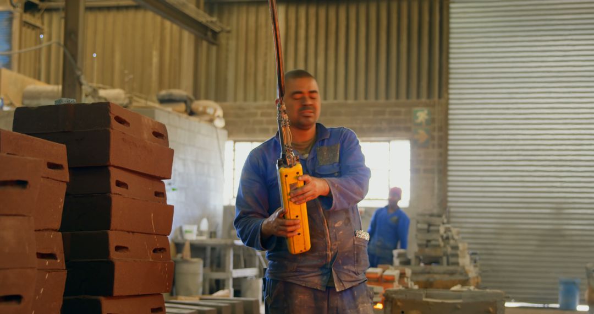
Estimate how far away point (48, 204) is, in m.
3.363
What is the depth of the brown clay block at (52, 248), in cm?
338.5
